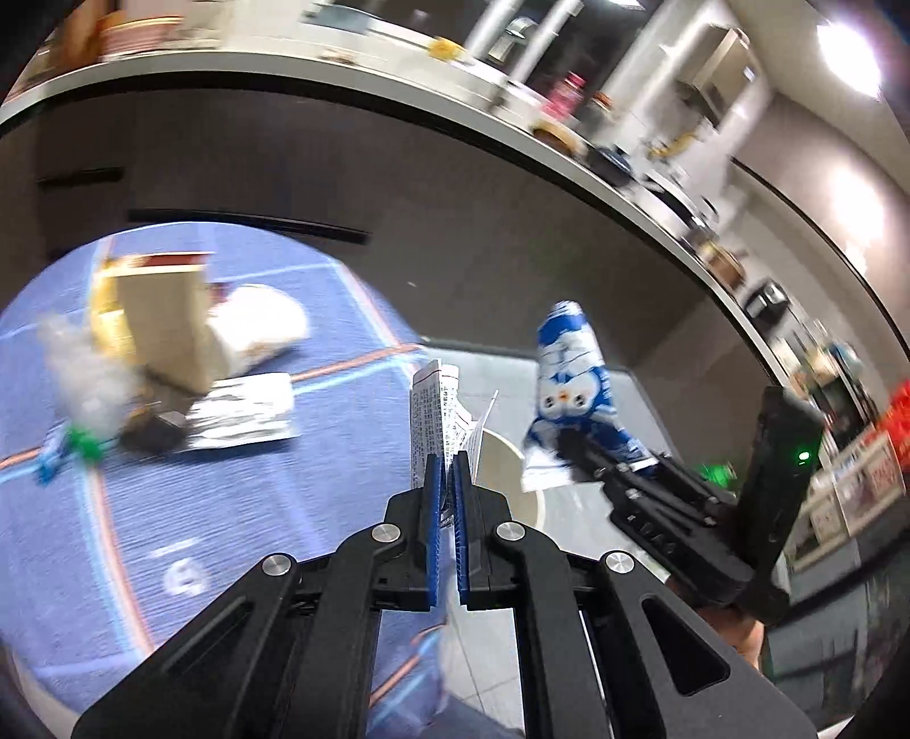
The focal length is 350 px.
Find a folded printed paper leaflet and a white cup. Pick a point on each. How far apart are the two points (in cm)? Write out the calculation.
Folded printed paper leaflet: pixel (438, 407), depth ≈ 13.3 cm
White cup: pixel (262, 324), depth ≈ 25.0 cm
Gap in the image plane ≈ 15.4 cm
Depth gap = 25.0 - 13.3 = 11.7 cm
Total distance = √(gap in the image plane² + depth gap²) = √(15.4² + 11.7²) = 19.3 cm
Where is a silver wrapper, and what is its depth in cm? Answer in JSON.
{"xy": [245, 415], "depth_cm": 22.9}
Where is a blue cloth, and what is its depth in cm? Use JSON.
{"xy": [239, 512], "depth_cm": 19.7}
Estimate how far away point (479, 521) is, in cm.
8.6
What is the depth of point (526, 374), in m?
1.425
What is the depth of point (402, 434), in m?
0.296
